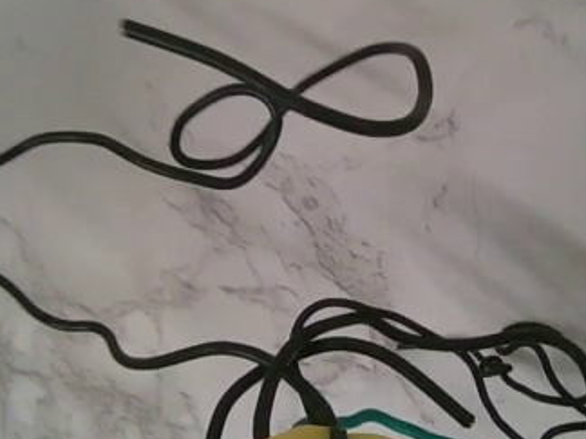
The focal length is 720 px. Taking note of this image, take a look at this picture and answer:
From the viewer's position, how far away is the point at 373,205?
0.203 metres

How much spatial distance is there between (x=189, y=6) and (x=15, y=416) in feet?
0.547

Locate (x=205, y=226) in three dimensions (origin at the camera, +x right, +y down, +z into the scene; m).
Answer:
(-0.029, 0.002, 0.237)

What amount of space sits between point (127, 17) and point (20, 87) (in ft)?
0.209

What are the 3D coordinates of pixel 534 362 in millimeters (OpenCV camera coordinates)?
(59, 35, 173)

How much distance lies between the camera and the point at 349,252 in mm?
205

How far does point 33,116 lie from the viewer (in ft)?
0.971

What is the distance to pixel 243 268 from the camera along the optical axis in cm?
22.6

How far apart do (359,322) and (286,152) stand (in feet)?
0.191

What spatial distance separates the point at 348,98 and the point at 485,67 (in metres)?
0.043

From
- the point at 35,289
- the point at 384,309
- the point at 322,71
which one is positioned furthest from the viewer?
the point at 35,289

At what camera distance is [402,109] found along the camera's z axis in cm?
20.2

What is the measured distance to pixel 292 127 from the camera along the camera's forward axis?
8.75 inches

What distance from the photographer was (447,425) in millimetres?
183

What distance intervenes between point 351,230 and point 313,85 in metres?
0.048

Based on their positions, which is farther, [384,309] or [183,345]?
[183,345]

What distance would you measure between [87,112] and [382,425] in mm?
164

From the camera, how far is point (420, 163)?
0.645 feet

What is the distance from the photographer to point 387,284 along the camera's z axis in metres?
0.197

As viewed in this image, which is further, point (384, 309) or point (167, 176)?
point (167, 176)

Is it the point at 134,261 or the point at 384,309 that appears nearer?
the point at 384,309

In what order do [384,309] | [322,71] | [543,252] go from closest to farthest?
[543,252] < [384,309] < [322,71]

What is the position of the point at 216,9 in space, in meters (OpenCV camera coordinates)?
(-0.026, -0.073, 0.247)
